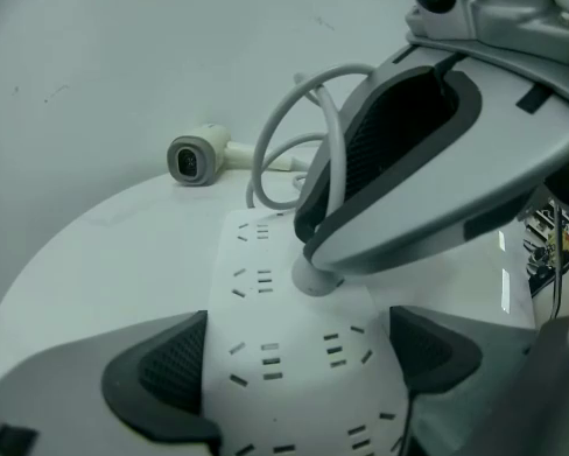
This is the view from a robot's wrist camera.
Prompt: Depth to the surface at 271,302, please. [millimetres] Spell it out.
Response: Eighty-eight millimetres.

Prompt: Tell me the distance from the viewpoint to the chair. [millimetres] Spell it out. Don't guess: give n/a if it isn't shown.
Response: n/a

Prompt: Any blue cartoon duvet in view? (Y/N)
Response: N.

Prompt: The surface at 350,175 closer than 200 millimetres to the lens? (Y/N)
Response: Y.

